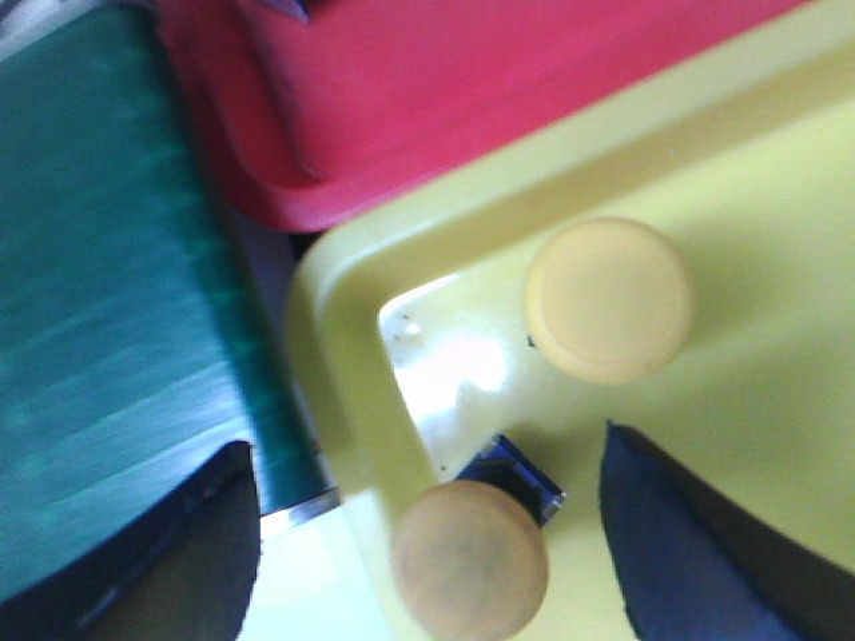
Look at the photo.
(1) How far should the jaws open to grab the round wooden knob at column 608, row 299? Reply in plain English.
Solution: About 1.5 in across.
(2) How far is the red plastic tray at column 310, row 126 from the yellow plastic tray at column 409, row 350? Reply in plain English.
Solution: I'd say 3.7 in.
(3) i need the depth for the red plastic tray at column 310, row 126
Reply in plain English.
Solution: Roughly 9.9 in from the viewpoint.
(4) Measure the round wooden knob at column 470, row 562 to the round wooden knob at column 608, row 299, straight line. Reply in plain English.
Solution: It comes to 2.7 in.
